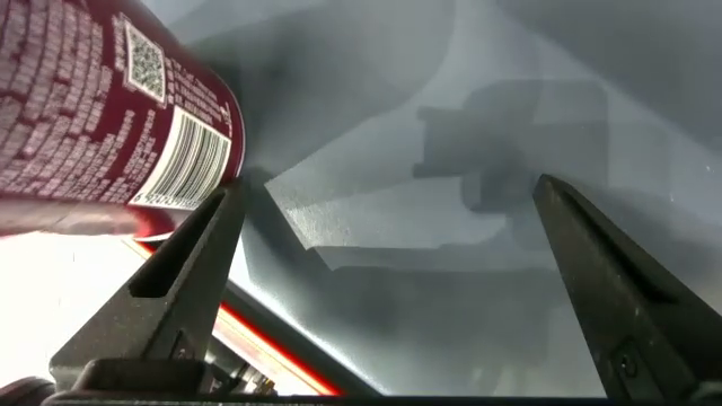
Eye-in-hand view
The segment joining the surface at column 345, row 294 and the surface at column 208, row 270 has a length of 5.3 centimeters.
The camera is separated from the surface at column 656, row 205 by 13.5 centimeters.
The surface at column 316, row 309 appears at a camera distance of 13.6 centimeters.
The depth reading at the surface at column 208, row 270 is 9.6 centimeters.
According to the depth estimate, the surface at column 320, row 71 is 13.9 centimeters from the camera.
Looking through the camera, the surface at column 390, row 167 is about 13.6 centimeters away.
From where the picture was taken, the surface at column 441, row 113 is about 13.7 centimeters away.
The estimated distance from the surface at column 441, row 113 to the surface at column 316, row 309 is 8.6 centimeters.
